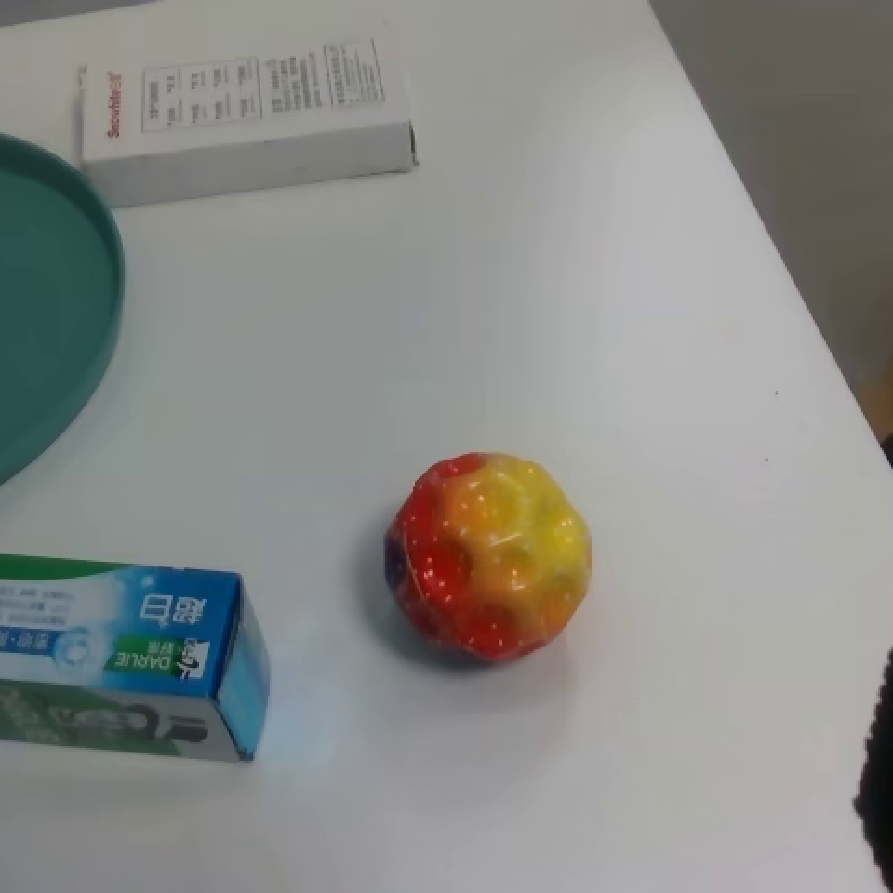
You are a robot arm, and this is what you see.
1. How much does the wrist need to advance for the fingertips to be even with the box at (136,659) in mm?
188 mm
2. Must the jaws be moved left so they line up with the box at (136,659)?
yes
